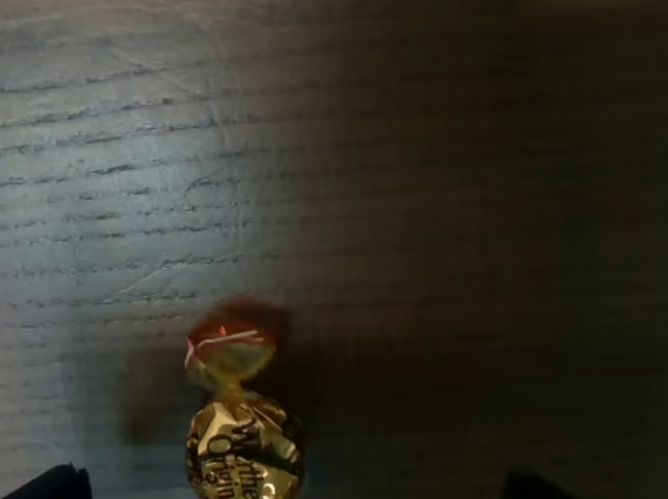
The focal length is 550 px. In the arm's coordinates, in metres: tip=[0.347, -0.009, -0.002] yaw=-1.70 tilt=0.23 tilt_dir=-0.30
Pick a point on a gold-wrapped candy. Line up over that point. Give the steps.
Gold-wrapped candy: pixel (242, 458)
Where the gripper would land: (303, 471)
Error right in the image: about -0.011 m
Error up in the image: about 0.004 m
Image right, in the arm's axes = (cos(yaw), sin(yaw)) = (cos(-1.70), sin(-1.70)) = (-0.129, -0.992)
Image up, in the arm's axes = (-sin(yaw), cos(yaw)) = (0.992, -0.129)
Move = error right * image right + error up * image up = -0.011 * (-0.129, -0.992) + 0.004 * (0.992, -0.129) = (0.005, 0.010) m
New position = tip + move = (0.347, -0.009) + (0.005, 0.010) = (0.352, 0.001) m
Length of the move = sqrt(0.005^2 + 0.010^2) = 0.011 m
Lined up already (within 0.02 m)? 0.011 < 0.02, so yes
